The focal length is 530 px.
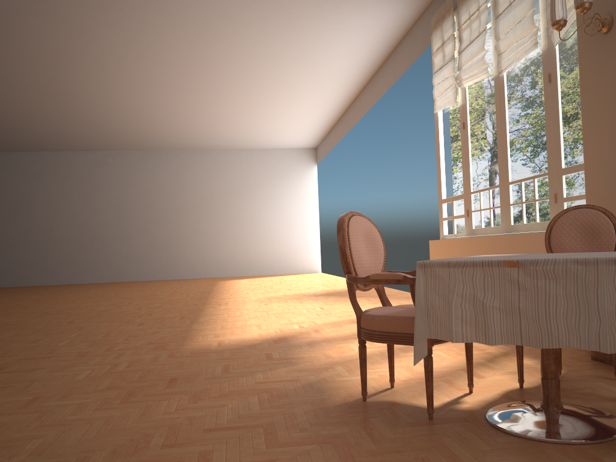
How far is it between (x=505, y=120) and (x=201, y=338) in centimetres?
352

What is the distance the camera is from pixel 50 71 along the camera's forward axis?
9237 millimetres

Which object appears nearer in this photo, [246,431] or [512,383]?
[246,431]

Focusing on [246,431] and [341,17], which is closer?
[246,431]

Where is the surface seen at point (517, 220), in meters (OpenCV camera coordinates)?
(1.97, -0.16, 5.03)

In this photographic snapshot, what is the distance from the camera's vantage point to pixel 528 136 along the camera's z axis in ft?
15.7

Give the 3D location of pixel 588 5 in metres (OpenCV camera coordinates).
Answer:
(1.50, -1.24, 2.85)

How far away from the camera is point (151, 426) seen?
7.63ft

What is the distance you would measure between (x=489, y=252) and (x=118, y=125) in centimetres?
1064

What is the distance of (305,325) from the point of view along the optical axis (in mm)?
5265

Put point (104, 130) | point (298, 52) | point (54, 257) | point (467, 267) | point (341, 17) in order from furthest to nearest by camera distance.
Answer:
point (54, 257) > point (104, 130) > point (298, 52) > point (341, 17) > point (467, 267)

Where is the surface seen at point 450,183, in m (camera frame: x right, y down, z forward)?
(1.74, -0.67, 6.54)

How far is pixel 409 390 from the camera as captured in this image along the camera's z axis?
273 cm

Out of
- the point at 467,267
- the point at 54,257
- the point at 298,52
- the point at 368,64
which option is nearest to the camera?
the point at 467,267

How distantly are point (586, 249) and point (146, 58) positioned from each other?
25.7ft

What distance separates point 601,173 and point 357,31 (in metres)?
5.71

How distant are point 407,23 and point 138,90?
18.0 feet

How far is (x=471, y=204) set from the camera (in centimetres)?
595

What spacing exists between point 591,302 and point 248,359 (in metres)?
2.45

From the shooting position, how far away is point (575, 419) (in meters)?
2.06

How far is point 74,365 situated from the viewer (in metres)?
3.73

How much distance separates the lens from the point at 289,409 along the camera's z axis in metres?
2.49

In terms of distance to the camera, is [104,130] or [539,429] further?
[104,130]
